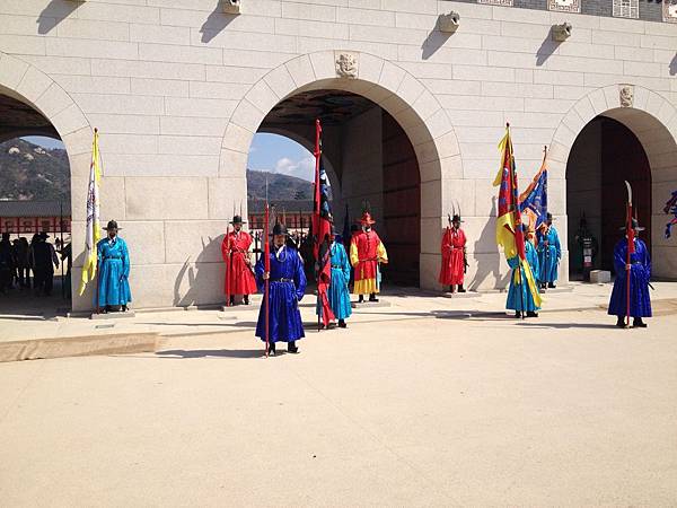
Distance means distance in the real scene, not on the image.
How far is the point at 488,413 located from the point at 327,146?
14.3m

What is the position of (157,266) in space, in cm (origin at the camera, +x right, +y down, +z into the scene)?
(-293, 21, 999)

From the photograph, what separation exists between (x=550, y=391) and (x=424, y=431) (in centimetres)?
150

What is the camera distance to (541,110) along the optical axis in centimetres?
1215

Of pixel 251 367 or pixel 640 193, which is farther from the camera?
pixel 640 193

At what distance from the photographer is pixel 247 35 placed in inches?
405

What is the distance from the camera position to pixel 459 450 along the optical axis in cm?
376

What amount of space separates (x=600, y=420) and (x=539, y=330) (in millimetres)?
3887

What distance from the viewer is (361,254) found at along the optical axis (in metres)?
10.1

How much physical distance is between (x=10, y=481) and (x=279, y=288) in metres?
3.62

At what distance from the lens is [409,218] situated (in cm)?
1344

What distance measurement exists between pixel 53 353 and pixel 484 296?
7.44 metres

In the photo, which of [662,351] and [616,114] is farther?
[616,114]

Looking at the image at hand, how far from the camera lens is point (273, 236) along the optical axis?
6871 millimetres

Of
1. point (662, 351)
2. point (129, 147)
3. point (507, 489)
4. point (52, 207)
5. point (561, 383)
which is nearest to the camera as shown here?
point (507, 489)

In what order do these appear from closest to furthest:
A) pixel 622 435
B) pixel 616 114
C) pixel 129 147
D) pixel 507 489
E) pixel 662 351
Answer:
pixel 507 489 → pixel 622 435 → pixel 662 351 → pixel 129 147 → pixel 616 114

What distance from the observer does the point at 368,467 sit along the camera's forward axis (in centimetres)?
353

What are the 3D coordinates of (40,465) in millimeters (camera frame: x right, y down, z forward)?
(-1759, 1247, 3641)

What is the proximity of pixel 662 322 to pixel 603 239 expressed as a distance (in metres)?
8.03

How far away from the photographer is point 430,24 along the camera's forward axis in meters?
11.4

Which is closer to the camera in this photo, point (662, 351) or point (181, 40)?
point (662, 351)

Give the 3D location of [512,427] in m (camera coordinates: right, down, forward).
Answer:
(1.18, 1.17, 4.17)

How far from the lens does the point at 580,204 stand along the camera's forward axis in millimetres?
16859
